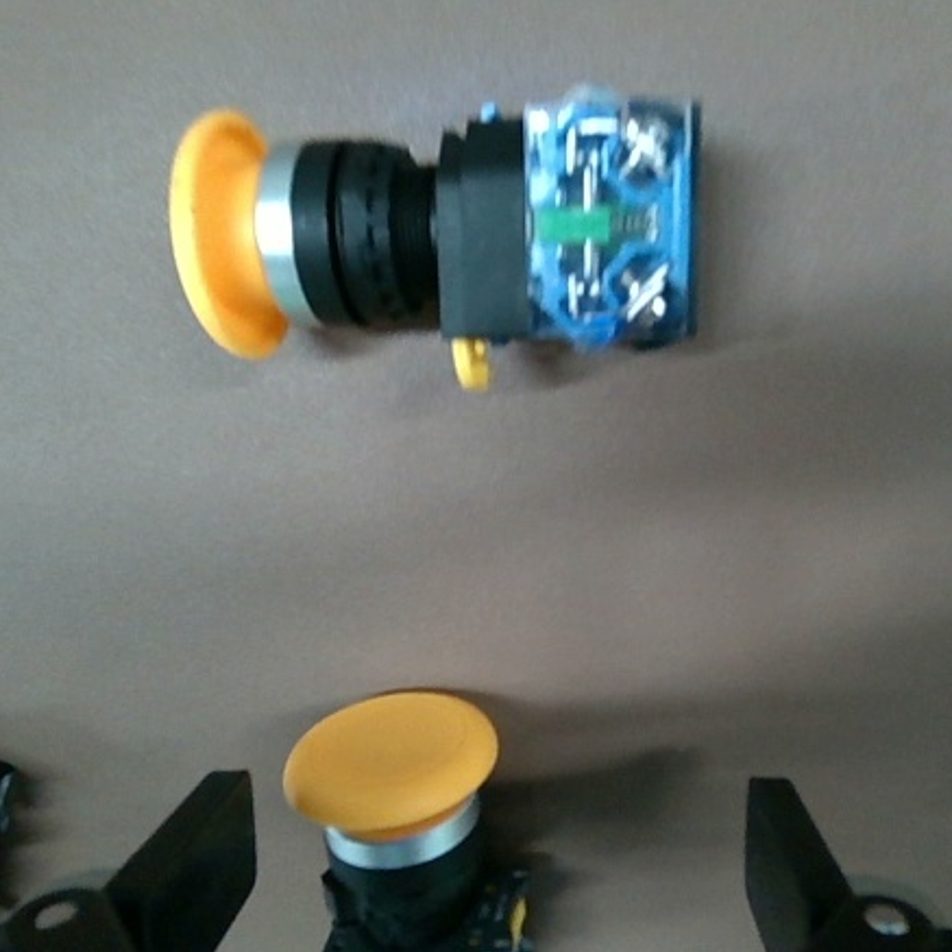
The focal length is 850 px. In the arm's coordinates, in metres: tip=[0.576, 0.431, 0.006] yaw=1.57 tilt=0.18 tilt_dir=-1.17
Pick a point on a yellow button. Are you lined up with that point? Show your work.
Yellow button: pixel (395, 824)
Where the gripper would land: (518, 769)
Offset right in the image ≈ -0.016 m
Offset up in the image ≈ 0.005 m, ignoring height (the point only appears below the landing spot because of the viewpoint)
Image right, in the arm's axes = (cos(yaw), sin(yaw)) = (cos(1.57), sin(1.57)) = (0.001, 1.000)
Image up, in the arm's axes = (-sin(yaw), cos(yaw)) = (-1.000, 0.001)
Move = offset right × image right + offset up × image up = -0.016 × (0.001, 1.000) + 0.005 × (-1.000, 0.001) = (-0.005, -0.016) m
Goal = tip + move = (0.576, 0.431) + (-0.005, -0.016) = (0.571, 0.415) m
Length of the move = √((-0.005)² + (-0.016)²) = 0.017 m
Lined up (within 0.02 m)? 0.017 < 0.02, so yes
